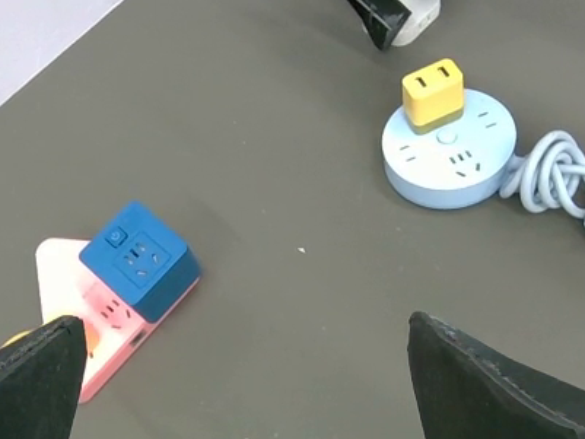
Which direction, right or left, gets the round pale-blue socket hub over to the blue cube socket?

Left.

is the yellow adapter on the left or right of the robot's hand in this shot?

Right.

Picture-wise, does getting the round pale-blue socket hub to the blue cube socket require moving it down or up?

Down.

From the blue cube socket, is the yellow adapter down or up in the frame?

Up.

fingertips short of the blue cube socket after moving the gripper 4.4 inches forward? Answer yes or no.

Yes.

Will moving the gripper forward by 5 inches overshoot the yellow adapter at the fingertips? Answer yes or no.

No.

